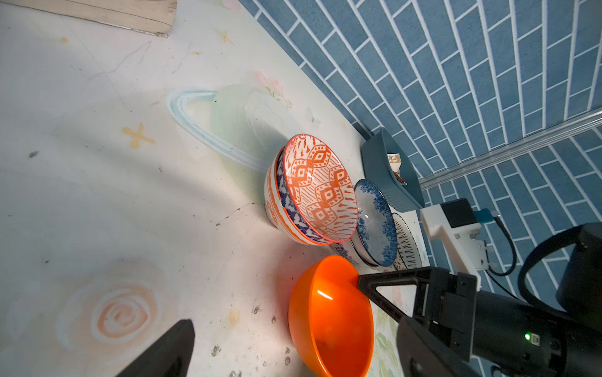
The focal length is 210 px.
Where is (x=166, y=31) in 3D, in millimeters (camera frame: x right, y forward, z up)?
(-141, 231, 174)

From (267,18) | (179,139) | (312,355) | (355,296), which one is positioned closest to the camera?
(312,355)

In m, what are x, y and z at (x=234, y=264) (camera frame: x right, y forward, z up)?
(-0.060, 0.208, -0.058)

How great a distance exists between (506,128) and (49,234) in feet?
3.31

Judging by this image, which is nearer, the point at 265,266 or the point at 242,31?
the point at 265,266

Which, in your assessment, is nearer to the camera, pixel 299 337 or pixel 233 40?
pixel 299 337

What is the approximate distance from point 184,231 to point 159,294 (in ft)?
0.16

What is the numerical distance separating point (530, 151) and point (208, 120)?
905 millimetres

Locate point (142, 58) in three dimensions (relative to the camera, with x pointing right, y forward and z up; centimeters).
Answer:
(-15.1, 20.9, 13.3)

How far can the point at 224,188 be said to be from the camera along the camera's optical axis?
9.01 inches

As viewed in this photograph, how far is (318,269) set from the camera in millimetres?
208

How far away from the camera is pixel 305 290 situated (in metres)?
0.20

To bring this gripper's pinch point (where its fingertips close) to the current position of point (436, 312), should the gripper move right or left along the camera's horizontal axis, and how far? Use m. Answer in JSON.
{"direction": "right", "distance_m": 0.117}

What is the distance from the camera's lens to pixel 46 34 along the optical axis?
16.1 cm

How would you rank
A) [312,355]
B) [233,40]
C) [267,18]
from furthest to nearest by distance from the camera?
[267,18] > [233,40] > [312,355]

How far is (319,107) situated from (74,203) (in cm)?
44.2

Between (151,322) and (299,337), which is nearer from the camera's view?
(151,322)

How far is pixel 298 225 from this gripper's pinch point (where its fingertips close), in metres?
0.11

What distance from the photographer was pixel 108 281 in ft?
0.46

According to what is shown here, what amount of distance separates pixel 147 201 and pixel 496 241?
2.887 ft

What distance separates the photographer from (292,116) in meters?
0.38

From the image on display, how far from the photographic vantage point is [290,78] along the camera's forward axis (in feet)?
1.40

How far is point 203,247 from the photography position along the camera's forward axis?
19.3 centimetres

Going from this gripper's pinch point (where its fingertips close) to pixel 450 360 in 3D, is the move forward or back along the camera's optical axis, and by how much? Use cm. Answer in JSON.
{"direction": "back", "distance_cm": 2.8}

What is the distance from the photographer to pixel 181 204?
191mm

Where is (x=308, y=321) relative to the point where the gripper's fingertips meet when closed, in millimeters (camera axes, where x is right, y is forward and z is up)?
(12, 86, -46)

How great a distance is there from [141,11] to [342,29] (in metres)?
0.38
